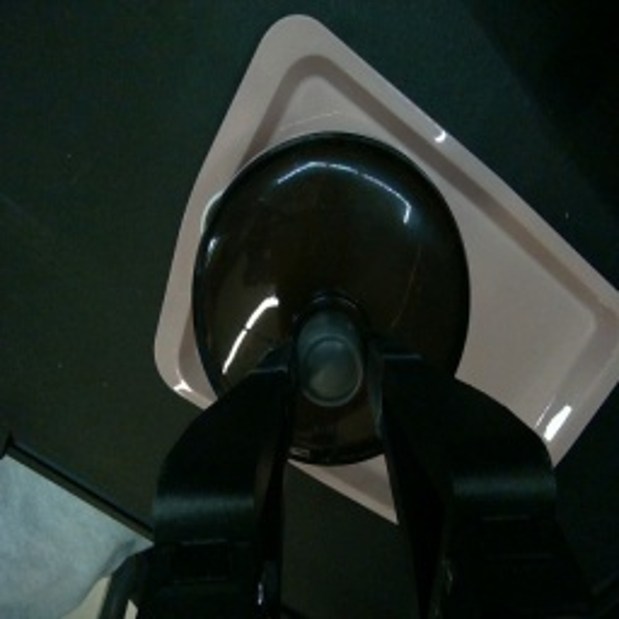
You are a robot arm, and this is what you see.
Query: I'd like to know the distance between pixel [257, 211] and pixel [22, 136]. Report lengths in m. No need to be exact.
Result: around 0.13 m
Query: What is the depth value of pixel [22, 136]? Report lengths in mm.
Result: around 183 mm
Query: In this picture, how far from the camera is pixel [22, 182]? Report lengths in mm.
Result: around 190 mm
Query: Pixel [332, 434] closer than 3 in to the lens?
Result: no
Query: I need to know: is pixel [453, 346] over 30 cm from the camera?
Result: no
